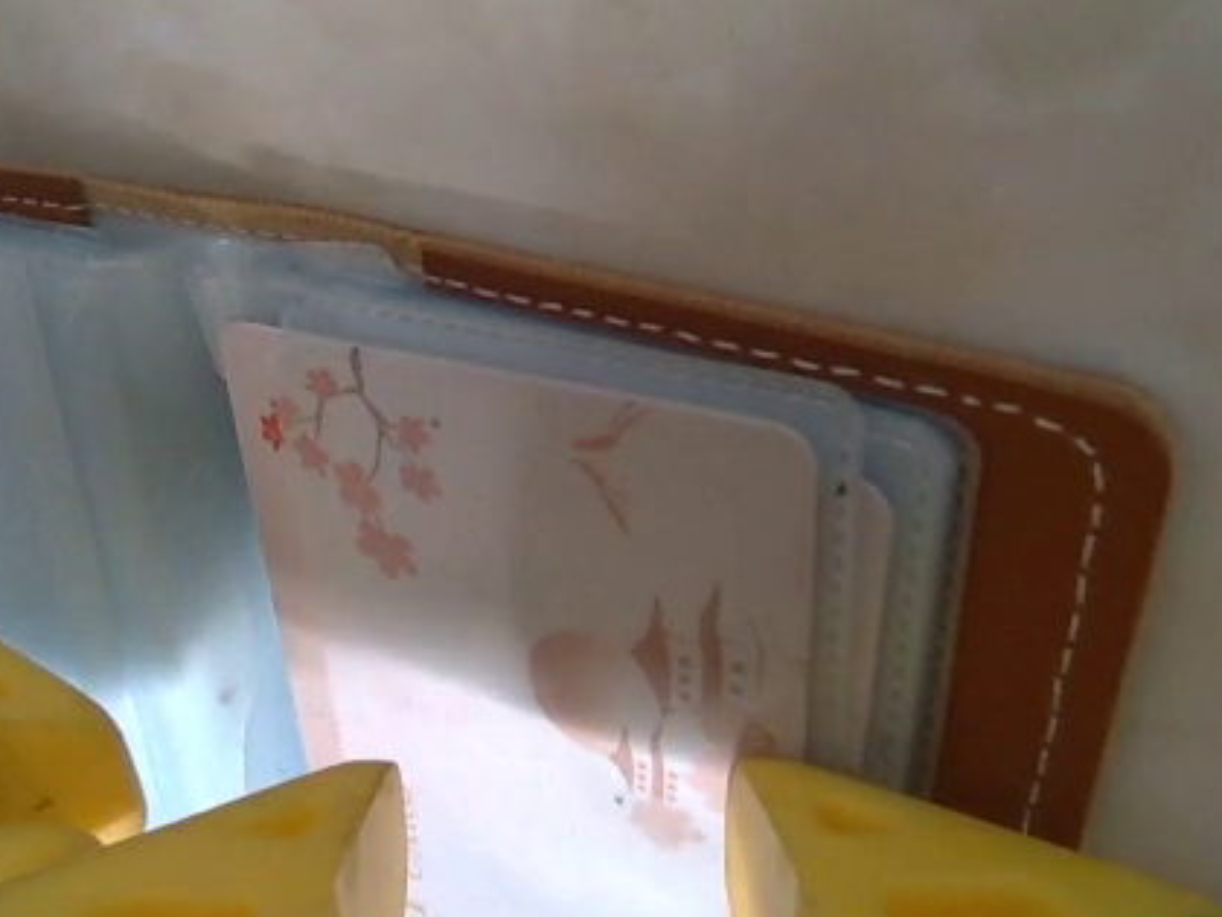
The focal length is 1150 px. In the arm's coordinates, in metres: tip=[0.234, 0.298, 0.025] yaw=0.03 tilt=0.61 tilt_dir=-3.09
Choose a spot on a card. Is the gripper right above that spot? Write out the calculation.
Card: at (545, 586)
Spot straight below the gripper: (612, 766)
Error right in the picture ≈ -0.006 m
Error up in the picture ≈ 0.017 m
Picture right, in the arm's axes = (cos(yaw), sin(yaw)) = (cos(0.03), sin(0.03)) = (1.000, 0.030)
Picture up, in the arm's axes = (-sin(yaw), cos(yaw)) = (-0.030, 1.000)
Move = error right × picture right + error up × picture up = -0.006 × (1.000, 0.030) + 0.017 × (-0.030, 1.000) = (-0.007, 0.017) m
Target = tip + move = (0.234, 0.298) + (-0.007, 0.017) = (0.227, 0.315) m
Distance to move = √((-0.007)² + 0.017²) = 0.018 m
Lined up (within 0.02 m)? 0.018 < 0.02, so yes
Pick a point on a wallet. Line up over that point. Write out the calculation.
Wallet: at (318, 484)
Spot straight below the gripper: (612, 766)
Error right in the picture ≈ -0.029 m
Error up in the picture ≈ 0.020 m
Picture right, in the arm's axes = (cos(yaw), sin(yaw)) = (cos(0.03), sin(0.03)) = (1.000, 0.030)
Picture up, in the arm's axes = (-sin(yaw), cos(yaw)) = (-0.030, 1.000)
Move = error right × picture right + error up × picture up = -0.029 × (1.000, 0.030) + 0.020 × (-0.030, 1.000) = (-0.030, 0.019) m
Target = tip + move = (0.234, 0.298) + (-0.030, 0.019) = (0.204, 0.317) m
Distance to move = √((-0.030)² + 0.019²) = 0.036 m
Lined up already (within 0.02 m)? 0.036 ≥ 0.02, so no
